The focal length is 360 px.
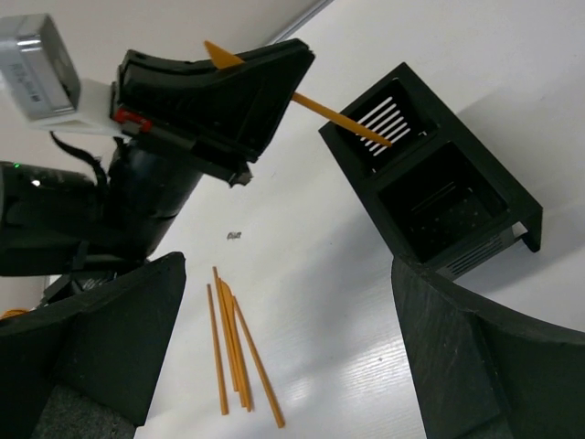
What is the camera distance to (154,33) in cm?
62.1

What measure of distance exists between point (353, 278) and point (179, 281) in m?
0.323

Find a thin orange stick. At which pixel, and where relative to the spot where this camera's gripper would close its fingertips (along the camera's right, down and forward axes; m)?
(347, 121), offset (0.048, -0.105, 0.174)

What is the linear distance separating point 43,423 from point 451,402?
0.092 meters

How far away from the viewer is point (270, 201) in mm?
554

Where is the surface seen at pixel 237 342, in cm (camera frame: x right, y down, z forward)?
(-8.9, 17.6, 50.0)

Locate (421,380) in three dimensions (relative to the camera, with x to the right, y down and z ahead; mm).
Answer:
(38, 52, 112)

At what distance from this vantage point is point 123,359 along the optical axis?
0.099 metres

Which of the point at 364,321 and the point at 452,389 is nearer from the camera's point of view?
the point at 452,389

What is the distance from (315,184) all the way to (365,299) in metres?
0.180

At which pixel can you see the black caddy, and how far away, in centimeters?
(416, 163), 30.5 centimeters

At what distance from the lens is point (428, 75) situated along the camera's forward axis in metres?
0.476

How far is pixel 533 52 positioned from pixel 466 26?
0.321 feet

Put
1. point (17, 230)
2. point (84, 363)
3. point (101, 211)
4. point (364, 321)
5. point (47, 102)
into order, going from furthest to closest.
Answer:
point (364, 321), point (101, 211), point (17, 230), point (47, 102), point (84, 363)

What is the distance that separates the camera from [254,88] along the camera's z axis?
0.242 m

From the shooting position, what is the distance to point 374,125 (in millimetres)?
380

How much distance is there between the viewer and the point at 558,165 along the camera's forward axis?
36.3 centimetres

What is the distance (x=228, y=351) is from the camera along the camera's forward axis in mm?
503

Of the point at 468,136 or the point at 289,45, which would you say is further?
the point at 468,136
